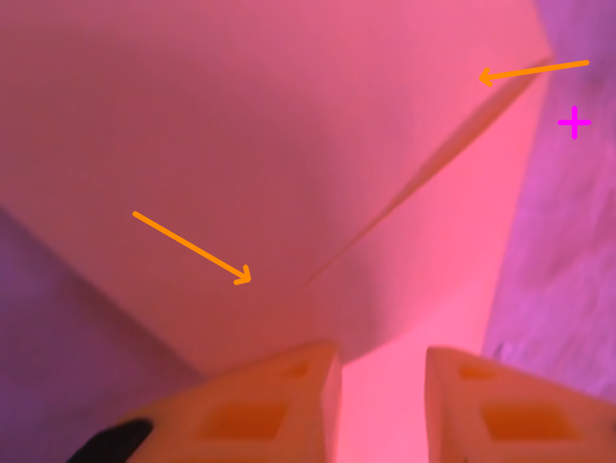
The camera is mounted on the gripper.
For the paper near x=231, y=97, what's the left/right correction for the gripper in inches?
left 0.9
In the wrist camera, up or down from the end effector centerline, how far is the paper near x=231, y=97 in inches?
up 1.9
